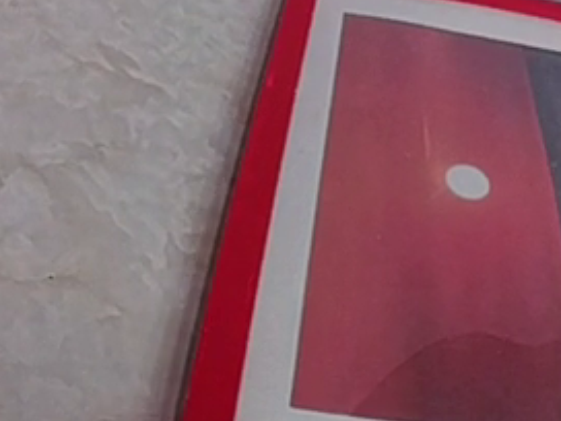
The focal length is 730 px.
- the spot at (x=539, y=320) depth (centimetres): 32.1
- direct distance the spot at (x=539, y=320)–the spot at (x=149, y=310) (centimetres): 17.6
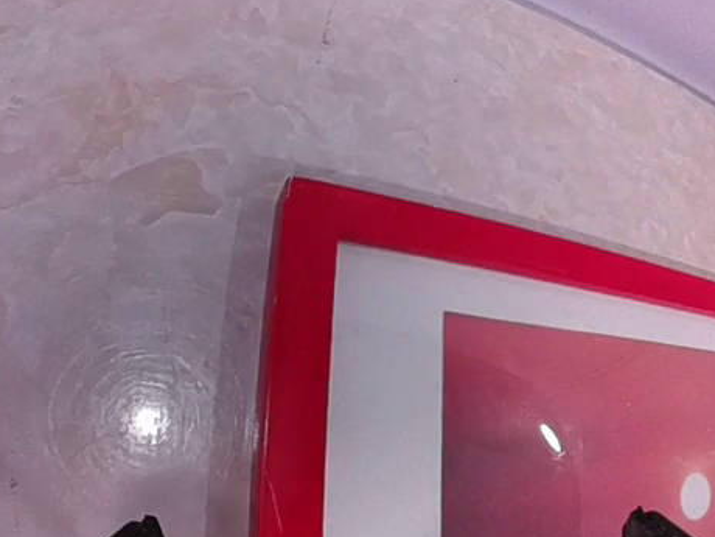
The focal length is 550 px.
- the spot at (x=114, y=268) depth (centimetres): 18.3
- direct distance the spot at (x=255, y=260)–the spot at (x=501, y=50) (centimetres): 20.2
